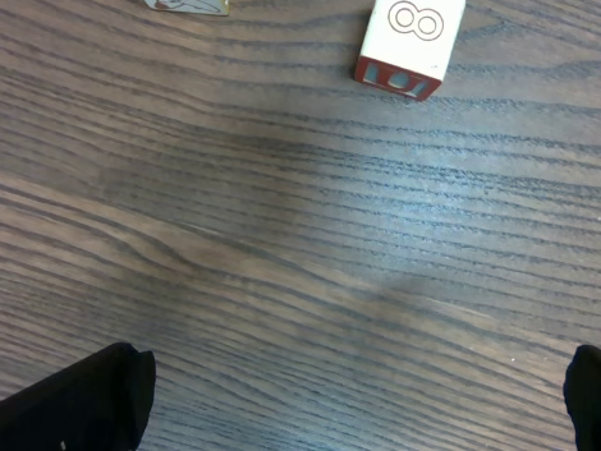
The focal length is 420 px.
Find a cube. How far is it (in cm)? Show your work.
Pixel: (414, 22)
Endpoints: (368, 25), (451, 50)
Apparent size = √((451 - 368)² + (50 - 25)²) = 87 px
True size ≈ 2.9 cm
Distance = focal length × true size / apparent size = 420 × 2.9 / 87 = 14.0 cm
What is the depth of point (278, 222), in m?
0.170
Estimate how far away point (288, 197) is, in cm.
17.0
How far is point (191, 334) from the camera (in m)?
0.170
